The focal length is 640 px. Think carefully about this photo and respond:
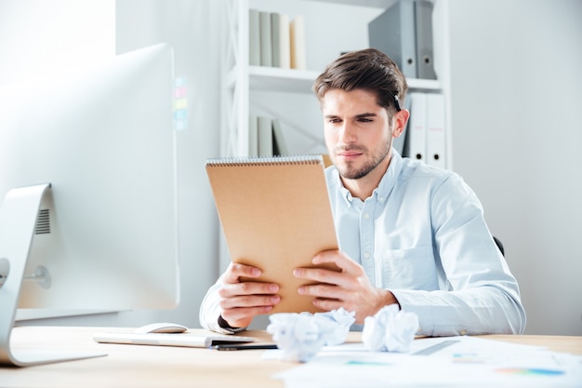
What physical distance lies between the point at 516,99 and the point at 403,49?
2.88 feet

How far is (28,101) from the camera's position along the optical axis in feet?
3.47

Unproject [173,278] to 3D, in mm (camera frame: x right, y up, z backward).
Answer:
(-165, -118, -895)

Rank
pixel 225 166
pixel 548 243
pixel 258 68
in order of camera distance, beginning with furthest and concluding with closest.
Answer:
pixel 548 243, pixel 258 68, pixel 225 166

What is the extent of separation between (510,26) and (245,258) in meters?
2.51

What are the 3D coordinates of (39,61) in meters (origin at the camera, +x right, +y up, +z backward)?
(-0.90, 0.47, -2.30)

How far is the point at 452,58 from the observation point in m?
3.00

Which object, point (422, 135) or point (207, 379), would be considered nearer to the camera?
point (207, 379)

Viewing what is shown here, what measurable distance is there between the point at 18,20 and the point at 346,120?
1.35 meters

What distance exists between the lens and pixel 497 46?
3092 mm

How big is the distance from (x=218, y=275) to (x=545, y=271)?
158cm

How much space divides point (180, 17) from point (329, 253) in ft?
5.83

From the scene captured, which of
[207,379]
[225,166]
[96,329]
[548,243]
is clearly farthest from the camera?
[548,243]

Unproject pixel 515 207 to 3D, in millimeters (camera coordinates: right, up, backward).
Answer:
(1065, -66, -3035)

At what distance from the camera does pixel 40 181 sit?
1010mm

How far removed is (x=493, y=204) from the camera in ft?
9.83

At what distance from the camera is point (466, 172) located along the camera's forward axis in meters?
2.97

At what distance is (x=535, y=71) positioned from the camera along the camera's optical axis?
3141 mm

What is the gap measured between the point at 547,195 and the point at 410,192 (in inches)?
66.4

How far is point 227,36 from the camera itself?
2576 mm

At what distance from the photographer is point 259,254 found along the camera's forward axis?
1075 mm

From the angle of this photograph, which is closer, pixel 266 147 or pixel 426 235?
pixel 426 235

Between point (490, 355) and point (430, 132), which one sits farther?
point (430, 132)
